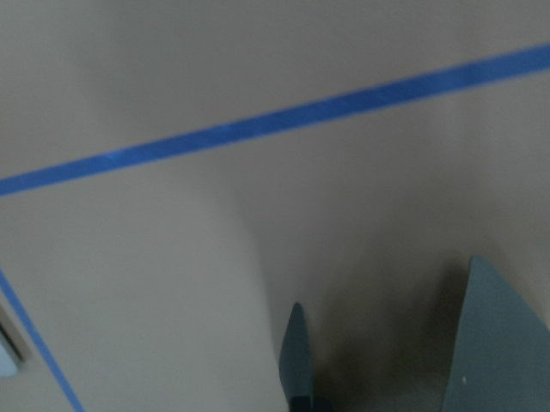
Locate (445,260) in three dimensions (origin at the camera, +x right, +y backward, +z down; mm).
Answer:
(87, -202, 29)

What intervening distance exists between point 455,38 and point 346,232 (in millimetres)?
101

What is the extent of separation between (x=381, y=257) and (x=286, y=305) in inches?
2.53

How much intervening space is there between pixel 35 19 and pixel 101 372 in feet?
0.771

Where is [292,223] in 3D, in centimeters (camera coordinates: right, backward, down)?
(0.9, -21.0, 1.0)

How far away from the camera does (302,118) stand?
0.608 ft

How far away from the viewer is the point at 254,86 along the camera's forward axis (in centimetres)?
18.3

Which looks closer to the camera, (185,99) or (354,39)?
(354,39)

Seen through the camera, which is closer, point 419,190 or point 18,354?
point 419,190

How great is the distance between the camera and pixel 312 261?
0.713ft

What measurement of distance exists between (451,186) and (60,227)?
0.219 meters

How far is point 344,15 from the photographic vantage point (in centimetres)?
16.5

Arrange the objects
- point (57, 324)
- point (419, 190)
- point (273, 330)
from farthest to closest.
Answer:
point (57, 324) → point (273, 330) → point (419, 190)

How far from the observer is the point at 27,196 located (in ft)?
0.763

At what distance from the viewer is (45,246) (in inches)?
9.71

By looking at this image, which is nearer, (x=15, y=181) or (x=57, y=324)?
(x=15, y=181)

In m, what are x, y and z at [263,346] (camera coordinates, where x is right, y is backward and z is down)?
(-0.007, -0.251, 0.090)

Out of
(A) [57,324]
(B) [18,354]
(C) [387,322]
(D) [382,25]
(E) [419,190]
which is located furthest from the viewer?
(B) [18,354]

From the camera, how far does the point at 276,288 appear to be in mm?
230

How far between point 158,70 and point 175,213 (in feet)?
0.246

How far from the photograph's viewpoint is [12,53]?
0.653ft

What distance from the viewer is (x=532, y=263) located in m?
0.196

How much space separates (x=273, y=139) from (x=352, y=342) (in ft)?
0.424
